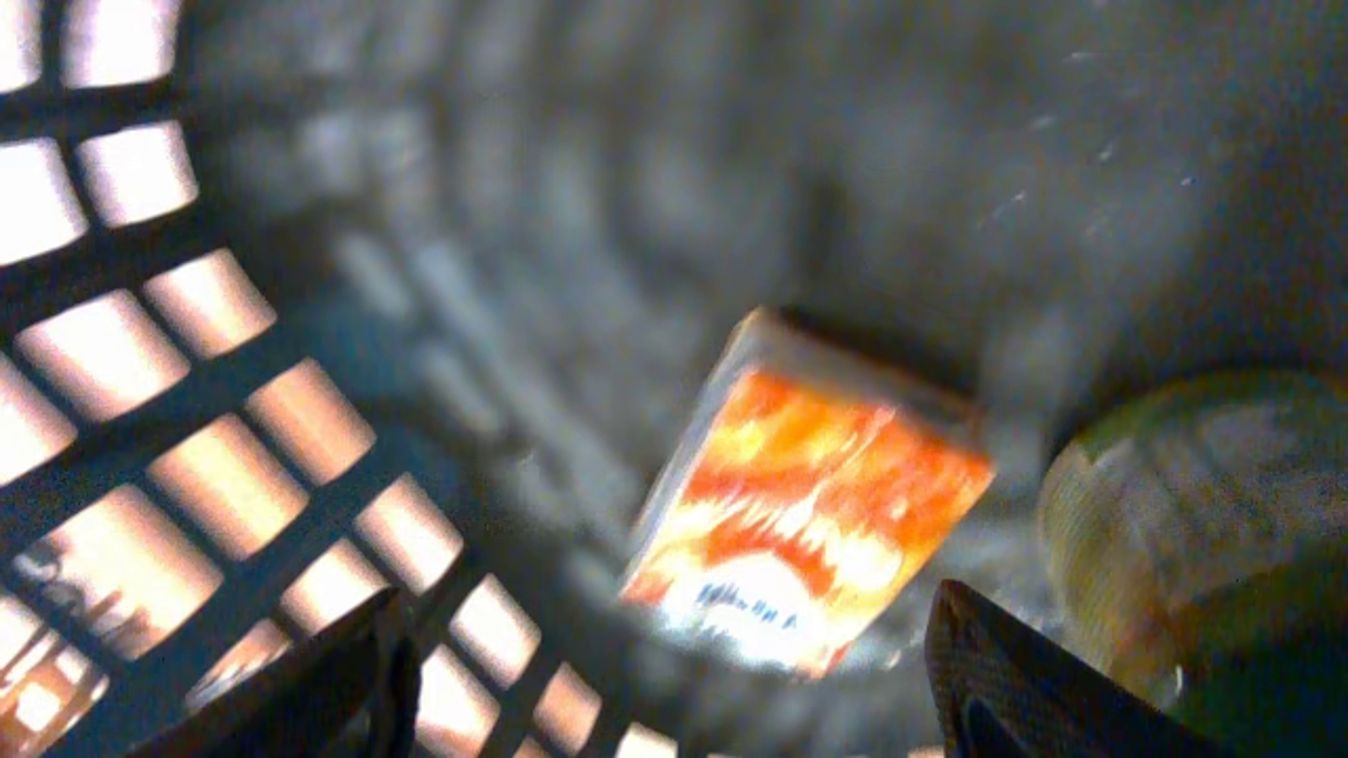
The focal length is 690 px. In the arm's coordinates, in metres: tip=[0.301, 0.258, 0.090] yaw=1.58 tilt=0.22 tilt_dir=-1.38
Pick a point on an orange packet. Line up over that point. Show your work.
Orange packet: pixel (822, 483)
Where the gripper would land: (721, 450)
Gap right in the picture ≈ 0.020 m
Gap up in the picture ≈ -0.006 m
Picture right, in the arm's axes = (cos(yaw), sin(yaw)) = (cos(1.58), sin(1.58)) = (-0.009, 1.000)
Picture up, in the arm's axes = (-sin(yaw), cos(yaw)) = (-1.000, -0.009)
Move = gap right * picture right + gap up * picture up = 0.020 * (-0.009, 1.000) + (-0.006) * (-1.000, -0.009) = (0.006, 0.020) m
New position = tip + move = (0.301, 0.258) + (0.006, 0.020) = (0.307, 0.278) m
Distance to move = sqrt(0.006^2 + 0.020^2) = 0.021 m
Lined up before moving (within 0.02 m)? 0.021 >= 0.02, so no
